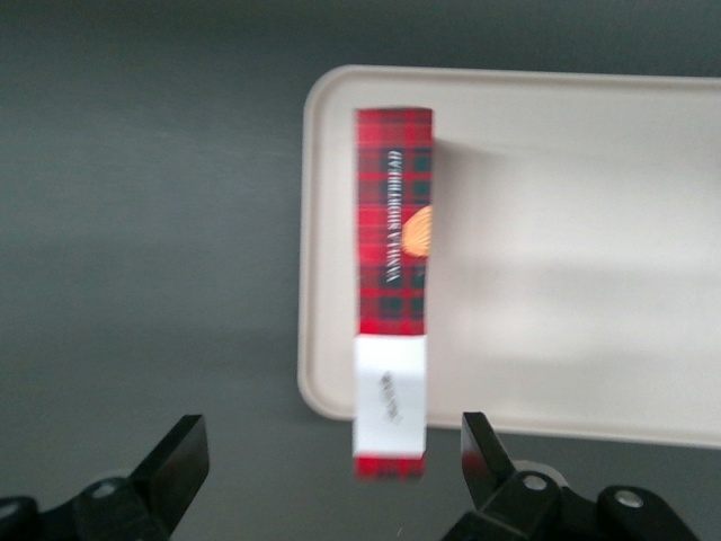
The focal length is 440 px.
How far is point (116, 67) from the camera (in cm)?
32.7
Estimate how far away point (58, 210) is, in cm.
34.8
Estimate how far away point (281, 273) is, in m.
0.345
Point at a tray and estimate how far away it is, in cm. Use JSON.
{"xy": [586, 227], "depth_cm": 32.3}
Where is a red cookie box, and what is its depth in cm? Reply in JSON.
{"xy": [393, 272], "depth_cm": 23.7}
